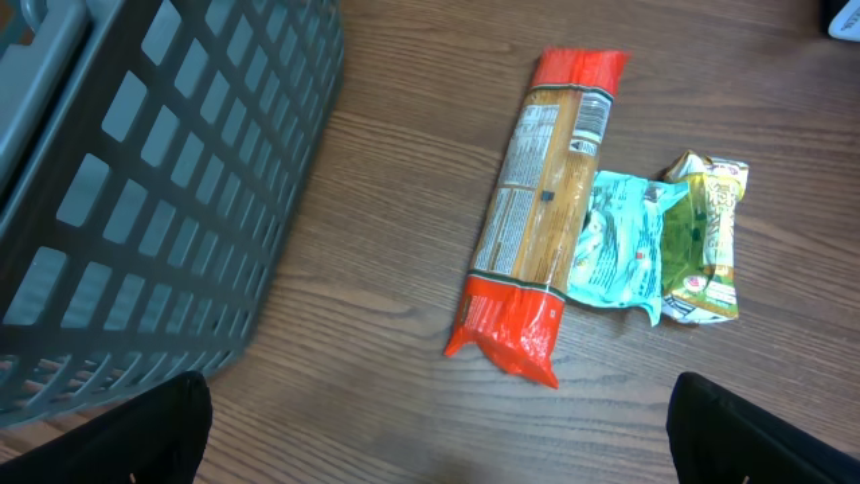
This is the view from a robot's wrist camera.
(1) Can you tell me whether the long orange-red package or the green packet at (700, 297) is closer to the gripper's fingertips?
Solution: the long orange-red package
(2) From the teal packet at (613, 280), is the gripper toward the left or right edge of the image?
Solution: left
